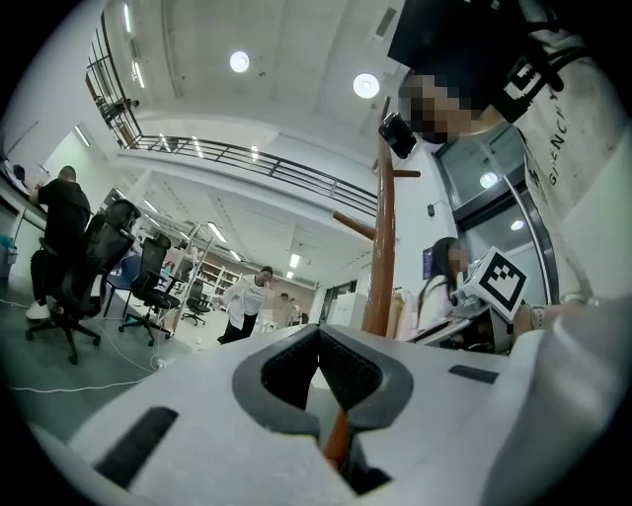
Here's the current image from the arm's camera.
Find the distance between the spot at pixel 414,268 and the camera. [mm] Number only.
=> 2070
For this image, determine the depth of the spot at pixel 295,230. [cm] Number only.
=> 346.3
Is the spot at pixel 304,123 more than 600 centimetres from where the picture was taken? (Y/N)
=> N.
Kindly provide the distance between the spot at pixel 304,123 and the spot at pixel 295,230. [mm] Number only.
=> 3078
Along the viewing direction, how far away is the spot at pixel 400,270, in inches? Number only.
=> 93.8
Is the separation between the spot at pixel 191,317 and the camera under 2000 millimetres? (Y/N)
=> N.
